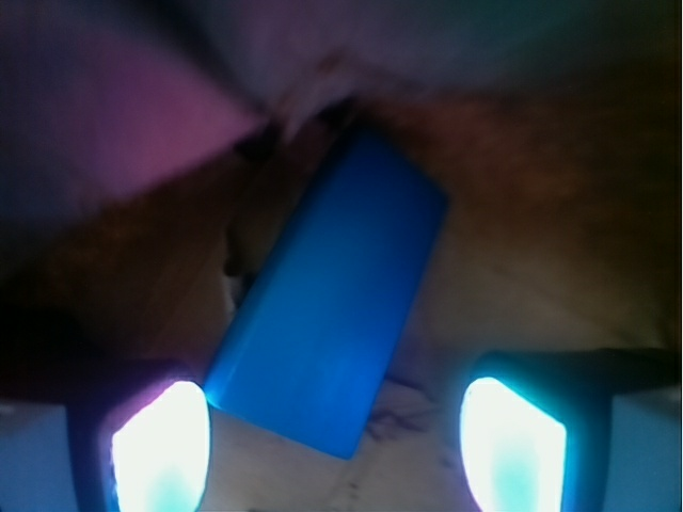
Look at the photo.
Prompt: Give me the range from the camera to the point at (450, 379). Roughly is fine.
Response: Approximately 4 inches.

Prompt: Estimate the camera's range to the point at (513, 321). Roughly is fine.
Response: Close to 4 inches.

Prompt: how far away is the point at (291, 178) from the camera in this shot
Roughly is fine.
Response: The depth is 4 inches.

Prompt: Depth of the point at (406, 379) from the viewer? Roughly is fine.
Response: It's roughly 4 inches from the lens.

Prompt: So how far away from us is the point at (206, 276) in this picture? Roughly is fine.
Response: Approximately 4 inches.

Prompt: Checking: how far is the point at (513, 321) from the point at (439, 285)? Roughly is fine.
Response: Around 1 inch.

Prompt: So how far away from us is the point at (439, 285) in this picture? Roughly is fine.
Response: I'd estimate 4 inches.

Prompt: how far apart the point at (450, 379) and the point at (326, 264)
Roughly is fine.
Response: 2 inches

